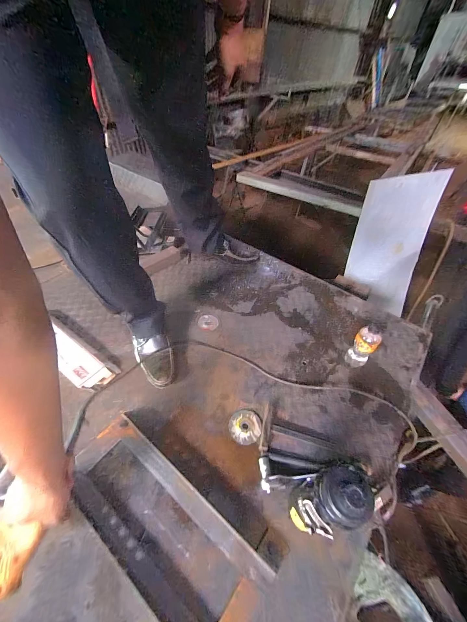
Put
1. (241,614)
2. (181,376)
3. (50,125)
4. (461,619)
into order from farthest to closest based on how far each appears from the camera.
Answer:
(461,619) > (181,376) > (241,614) > (50,125)

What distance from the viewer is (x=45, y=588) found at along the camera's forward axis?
445 mm

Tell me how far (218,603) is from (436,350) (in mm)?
1470

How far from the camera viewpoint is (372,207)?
5.254ft

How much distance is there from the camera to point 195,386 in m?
0.711

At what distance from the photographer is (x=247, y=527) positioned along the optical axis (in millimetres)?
501

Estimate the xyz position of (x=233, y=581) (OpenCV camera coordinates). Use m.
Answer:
(-0.001, 0.496, 0.458)

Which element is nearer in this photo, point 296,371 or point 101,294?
point 101,294

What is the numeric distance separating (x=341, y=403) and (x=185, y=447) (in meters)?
0.431

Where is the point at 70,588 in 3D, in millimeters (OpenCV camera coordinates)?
(-290, 494, 446)

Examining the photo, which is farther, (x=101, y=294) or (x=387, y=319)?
(x=387, y=319)

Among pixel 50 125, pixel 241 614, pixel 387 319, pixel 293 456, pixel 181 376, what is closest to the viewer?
pixel 50 125

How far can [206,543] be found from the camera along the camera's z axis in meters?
0.490

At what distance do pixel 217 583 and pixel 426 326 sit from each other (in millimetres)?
993

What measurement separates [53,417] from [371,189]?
180.4cm

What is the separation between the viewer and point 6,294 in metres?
0.211

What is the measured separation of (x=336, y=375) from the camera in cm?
74.8

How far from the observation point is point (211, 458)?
23.28 inches

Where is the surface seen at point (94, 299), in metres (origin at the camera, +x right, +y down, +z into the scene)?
(-0.494, -0.041, 0.890)

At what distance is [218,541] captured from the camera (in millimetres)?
490

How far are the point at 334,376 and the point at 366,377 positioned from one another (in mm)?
102

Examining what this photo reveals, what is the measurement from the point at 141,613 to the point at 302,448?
41.5cm
